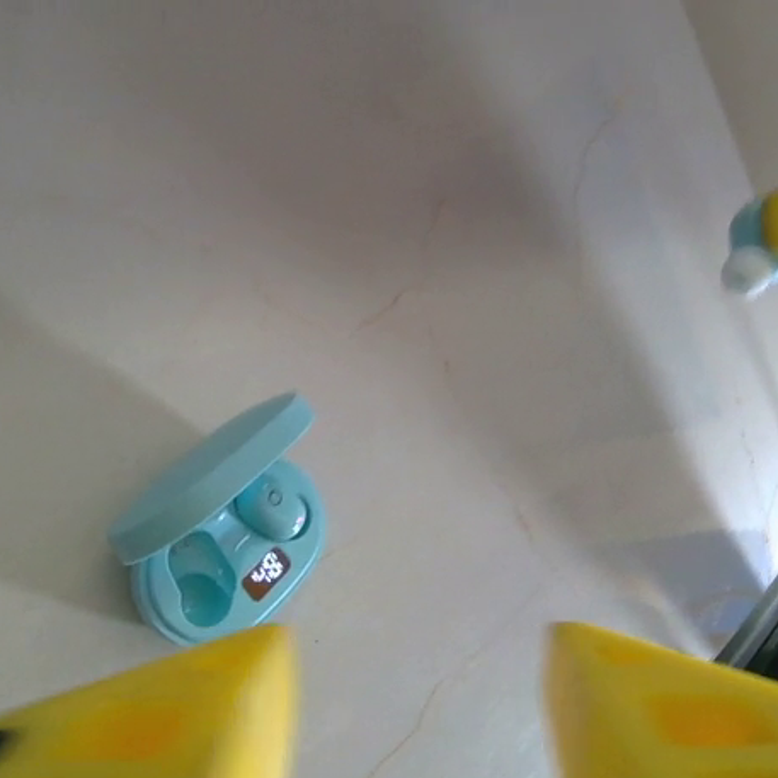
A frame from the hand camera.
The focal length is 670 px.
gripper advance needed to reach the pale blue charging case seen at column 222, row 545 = 7.7 cm
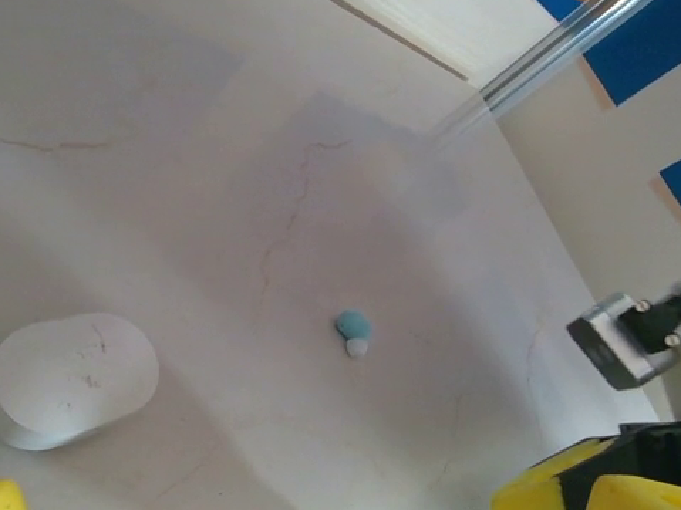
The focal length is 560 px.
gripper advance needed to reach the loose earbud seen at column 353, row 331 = 21.5 cm
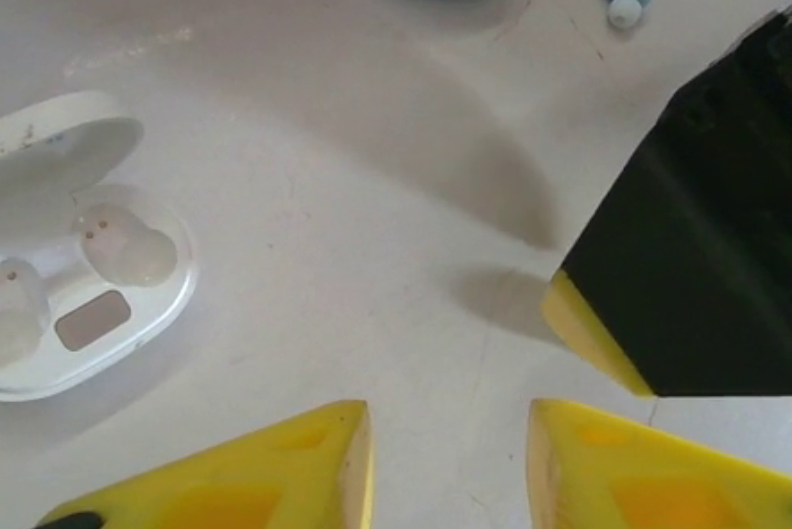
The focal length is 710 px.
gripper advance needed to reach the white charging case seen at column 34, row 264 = 6.7 cm
